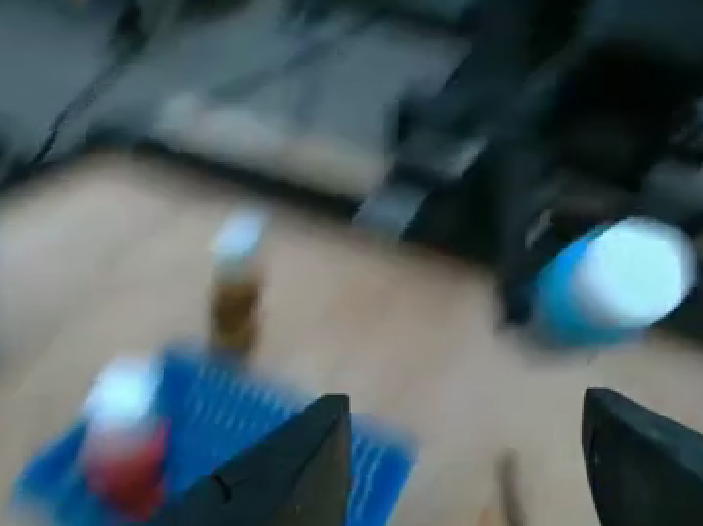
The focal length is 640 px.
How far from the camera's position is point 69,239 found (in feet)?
1.794

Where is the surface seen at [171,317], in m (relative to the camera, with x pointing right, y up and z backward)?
(-0.132, -0.041, -0.480)

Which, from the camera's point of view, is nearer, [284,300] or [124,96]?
[284,300]

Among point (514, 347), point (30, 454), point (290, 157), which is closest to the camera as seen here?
point (30, 454)

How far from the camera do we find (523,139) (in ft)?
0.889

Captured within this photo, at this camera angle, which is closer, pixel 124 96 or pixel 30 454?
pixel 30 454

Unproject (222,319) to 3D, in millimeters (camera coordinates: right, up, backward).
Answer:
(-84, -38, -424)

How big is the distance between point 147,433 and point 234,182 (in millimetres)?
402

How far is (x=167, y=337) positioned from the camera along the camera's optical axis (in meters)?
0.462

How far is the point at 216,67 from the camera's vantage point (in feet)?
11.126

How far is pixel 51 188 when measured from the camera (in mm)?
610

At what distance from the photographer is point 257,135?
0.758m

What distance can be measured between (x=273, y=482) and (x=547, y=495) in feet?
1.176

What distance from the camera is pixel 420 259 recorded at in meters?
0.602

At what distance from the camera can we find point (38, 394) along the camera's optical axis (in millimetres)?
401

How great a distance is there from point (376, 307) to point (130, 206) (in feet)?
0.836

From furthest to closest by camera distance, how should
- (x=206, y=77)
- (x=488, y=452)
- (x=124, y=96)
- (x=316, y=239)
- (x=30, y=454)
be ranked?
(x=206, y=77)
(x=124, y=96)
(x=316, y=239)
(x=488, y=452)
(x=30, y=454)

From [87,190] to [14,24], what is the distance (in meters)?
3.507

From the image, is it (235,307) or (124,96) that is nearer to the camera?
(235,307)

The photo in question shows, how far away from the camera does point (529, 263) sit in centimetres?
24.5

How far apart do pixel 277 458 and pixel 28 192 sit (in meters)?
0.599

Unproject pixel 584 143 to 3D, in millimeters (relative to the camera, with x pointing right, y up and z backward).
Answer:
(99, 51, -265)

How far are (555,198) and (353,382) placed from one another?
22.6 cm
